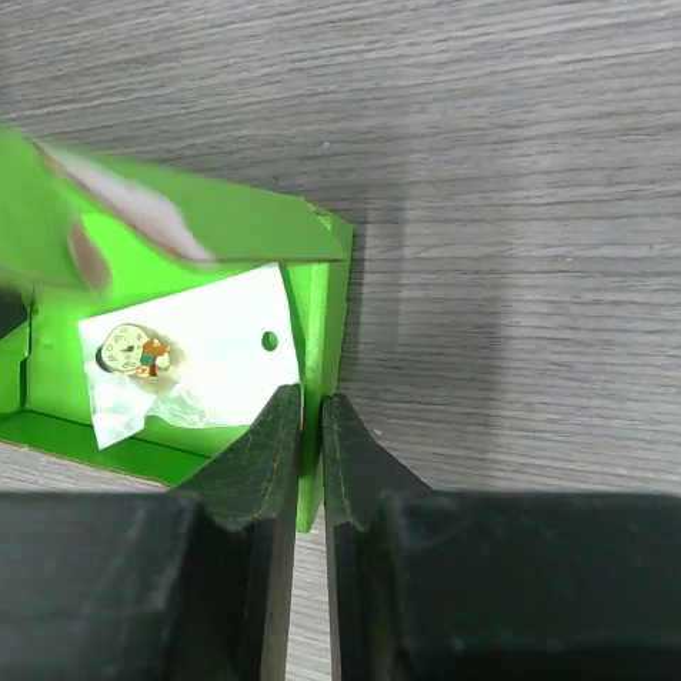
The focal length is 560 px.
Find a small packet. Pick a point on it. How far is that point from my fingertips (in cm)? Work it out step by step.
Where the fingertips would meet: at (310, 405), depth: about 14.9 cm
Small packet: at (196, 359), depth: about 17.0 cm
Ahead = object depth - fingertip depth = 17.0 - 14.9 = 2.1 cm
Right of the fingertips: about -3.5 cm
Down from the fingertips: about -1.2 cm
Total distance = sqrt(ahead^2 + right^2 + down^2) = sqrt(2.1^2 + (-3.5)^2 + (-1.2)^2) = 4.3 cm
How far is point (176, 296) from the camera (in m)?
0.171
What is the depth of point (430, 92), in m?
0.144
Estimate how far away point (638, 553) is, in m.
0.033
